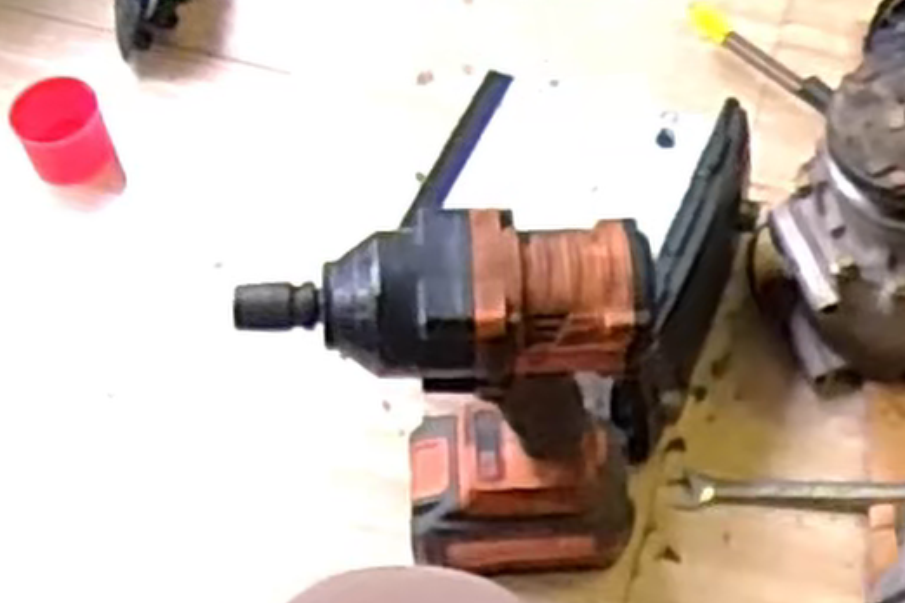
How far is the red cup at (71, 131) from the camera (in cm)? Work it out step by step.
Opposite edges: (42, 78), (81, 187)
Real size parallel to the image plane ≈ 8.7 cm
Size in pixels = √((81 - 42)² + (187 - 78)²) = 116 px
Focal length ≈ 1390 px
Depth = focal length · real size / size in pixels = 1390 · 8.7 / 116 = 104.2 cm
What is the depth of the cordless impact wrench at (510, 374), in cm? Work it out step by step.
Opposite edges: (233, 324), (651, 324)
Real size parallel to the image plane ≈ 21.9 cm
Size in pixels = 651 - 233 = 418 px
Depth = focal length · real size / size in pixels = 1390 · 21.9 / 418 = 72.8 cm
